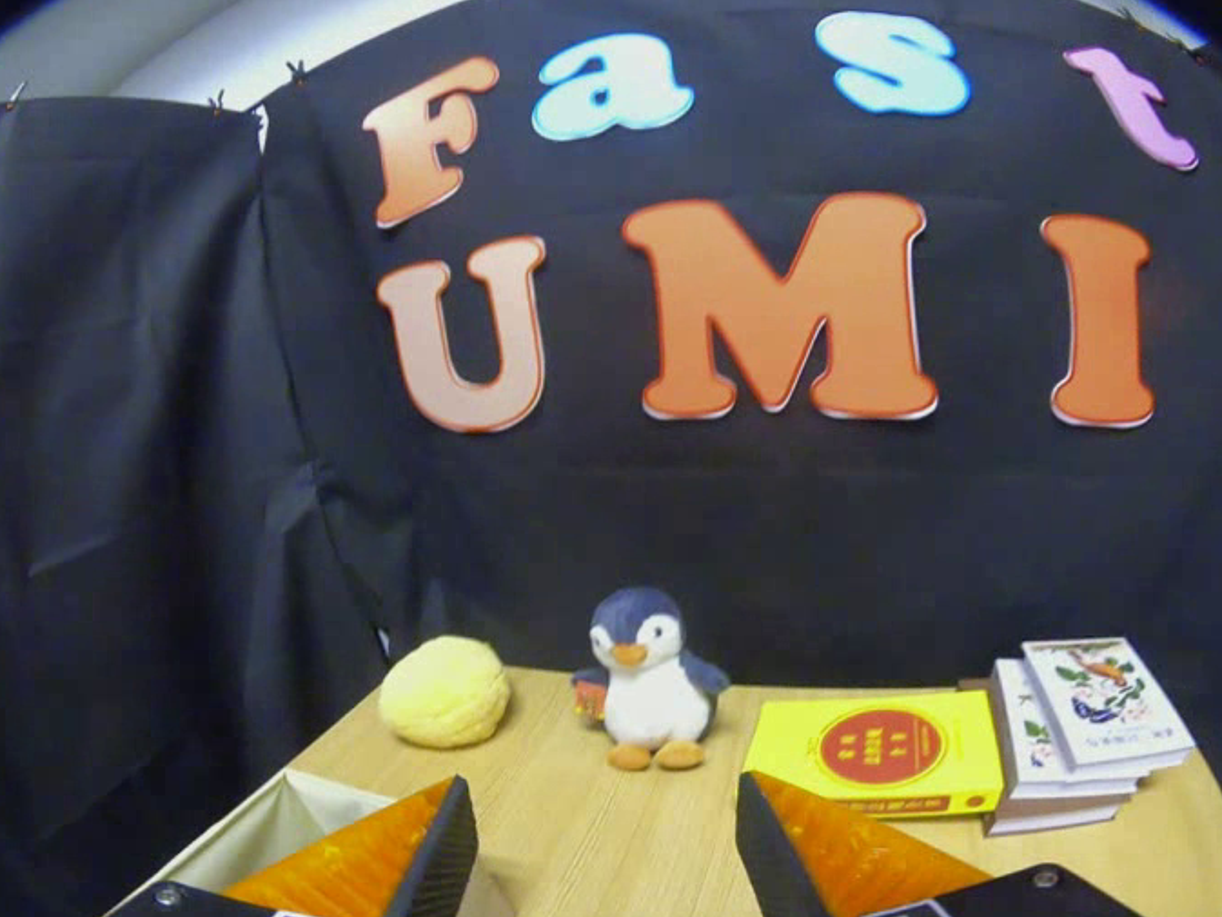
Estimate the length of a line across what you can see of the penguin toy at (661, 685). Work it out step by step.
True span ≈ 13.6 cm
Edges: (598, 665), (712, 702)
Span in pixels = sqrt((712 - 598)^2 + (702 - 665)^2) = 120 px
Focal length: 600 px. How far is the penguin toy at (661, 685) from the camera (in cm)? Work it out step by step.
Depth = focal length * true span / span in pixels = 600 * 13.6 / 120 = 68.0 cm
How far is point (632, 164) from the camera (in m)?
0.63
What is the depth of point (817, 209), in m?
0.56
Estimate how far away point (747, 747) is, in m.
0.64
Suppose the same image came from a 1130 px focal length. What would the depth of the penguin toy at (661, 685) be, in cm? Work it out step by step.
Depth = focal length * true span / span in pixels = 1130 * 13.6 / 120 = 128.1 cm
